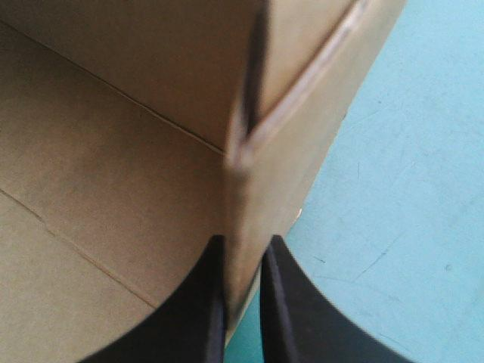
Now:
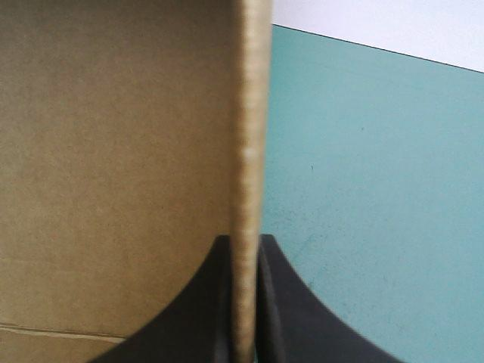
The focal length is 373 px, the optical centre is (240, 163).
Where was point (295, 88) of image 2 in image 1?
out of view
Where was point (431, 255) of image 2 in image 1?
out of view
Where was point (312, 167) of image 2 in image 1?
out of view
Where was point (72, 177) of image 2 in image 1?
out of view
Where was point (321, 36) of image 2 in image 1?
out of view
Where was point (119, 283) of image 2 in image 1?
out of view
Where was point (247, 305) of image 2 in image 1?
moved
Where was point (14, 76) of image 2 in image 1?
out of view
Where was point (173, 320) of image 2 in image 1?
on the gripper
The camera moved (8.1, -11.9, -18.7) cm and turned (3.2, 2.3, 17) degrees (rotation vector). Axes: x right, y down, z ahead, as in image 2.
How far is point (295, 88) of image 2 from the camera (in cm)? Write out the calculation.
Same point in image 1: out of view, so can't triangulate
Estimated depth ≈ 53.2 cm
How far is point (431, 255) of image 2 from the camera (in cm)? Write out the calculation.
Same point in image 1: out of view, so can't triangulate
Estimated depth ≈ 42.1 cm
